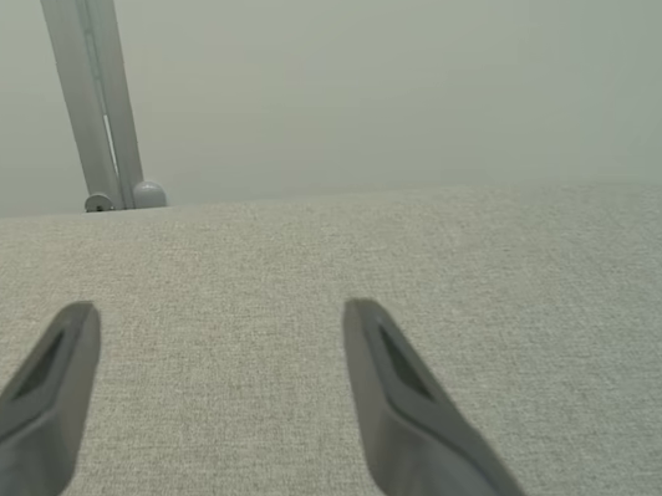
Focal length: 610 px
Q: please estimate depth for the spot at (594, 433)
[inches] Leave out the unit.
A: 10.3
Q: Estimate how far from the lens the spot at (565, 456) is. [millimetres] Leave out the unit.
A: 250
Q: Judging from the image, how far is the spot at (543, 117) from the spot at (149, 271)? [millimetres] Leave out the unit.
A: 526
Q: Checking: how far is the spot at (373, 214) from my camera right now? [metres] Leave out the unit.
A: 0.403
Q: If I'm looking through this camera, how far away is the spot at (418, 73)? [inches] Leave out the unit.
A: 26.5
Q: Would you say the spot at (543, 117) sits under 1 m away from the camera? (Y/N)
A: Y.
